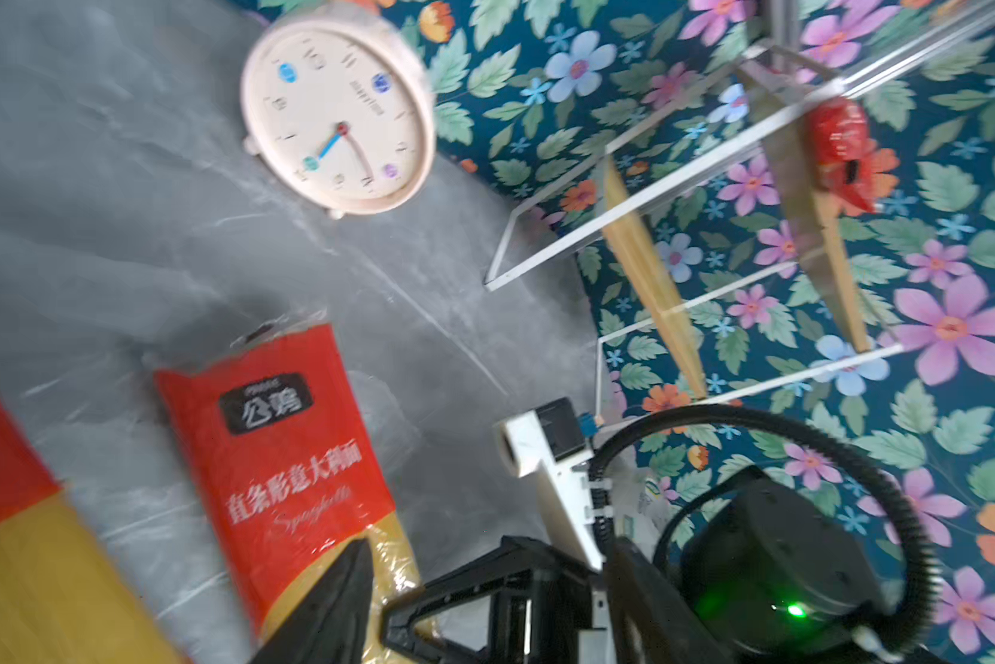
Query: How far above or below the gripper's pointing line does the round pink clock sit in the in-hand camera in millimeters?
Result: 91 millimetres up
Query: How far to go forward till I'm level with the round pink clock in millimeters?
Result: 244 millimetres
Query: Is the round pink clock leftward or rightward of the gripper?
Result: left
